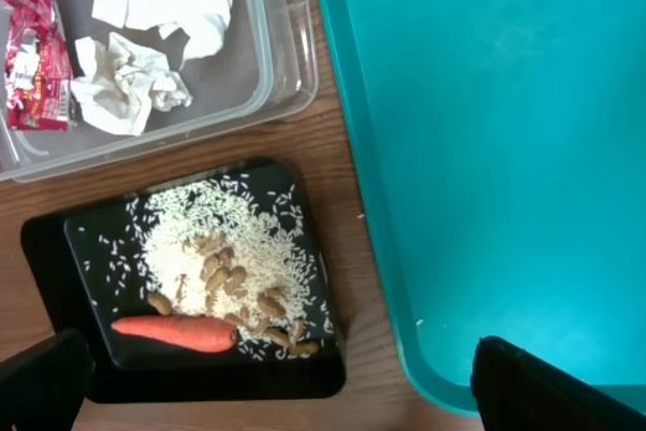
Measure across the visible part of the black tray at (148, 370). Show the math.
Real size ≈ 19.3 cm
Opposite edges: (155, 186), (211, 398)
Size in the image = √((211 - 155)² + (398 - 186)²) = 219 px
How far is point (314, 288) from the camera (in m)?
0.322
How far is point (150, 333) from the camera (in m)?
0.369
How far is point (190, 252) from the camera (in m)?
0.347
